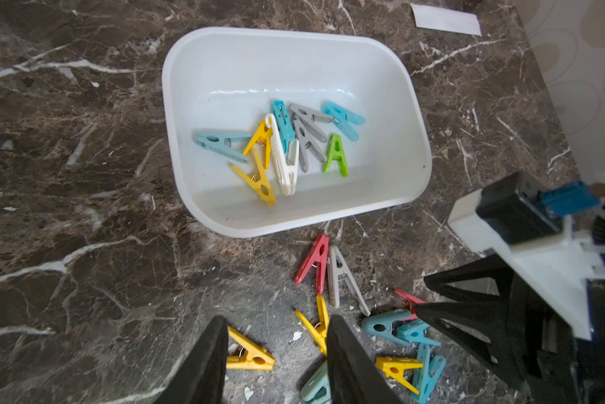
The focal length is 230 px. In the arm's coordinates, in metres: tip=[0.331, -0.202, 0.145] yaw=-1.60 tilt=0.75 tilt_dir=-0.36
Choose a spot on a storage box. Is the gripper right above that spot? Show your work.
Storage box: at (271, 60)
Where the gripper would land: (236, 289)
Offset right in the image ~ 0.021 m
Offset up in the image ~ 0.205 m
Image right, in the arm's axes = (cos(yaw), sin(yaw)) = (cos(-1.60), sin(-1.60)) = (-0.029, -1.000)
Image up, in the arm's axes = (-sin(yaw), cos(yaw)) = (1.000, -0.029)
Move = offset right * image right + offset up * image up = 0.021 * (-0.029, -1.000) + 0.205 * (1.000, -0.029) = (0.204, -0.027) m
Goal = tip + move = (0.331, -0.202) + (0.204, -0.027) = (0.535, -0.229) m
Length of the move = sqrt(0.204**2 + (-0.027)**2) = 0.206 m
Lined up (within 0.02 m)? 0.206 >= 0.02, so no
